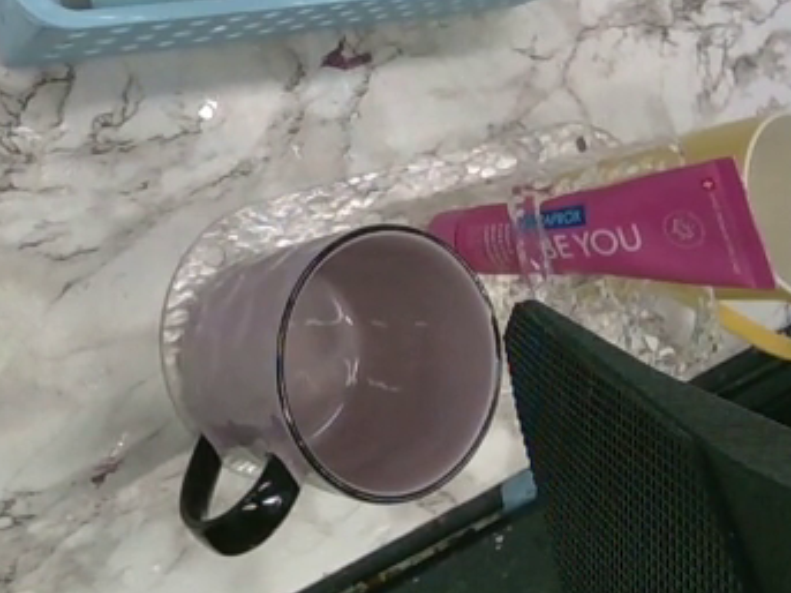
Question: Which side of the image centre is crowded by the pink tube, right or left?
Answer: right

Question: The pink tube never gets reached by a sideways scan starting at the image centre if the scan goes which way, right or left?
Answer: left

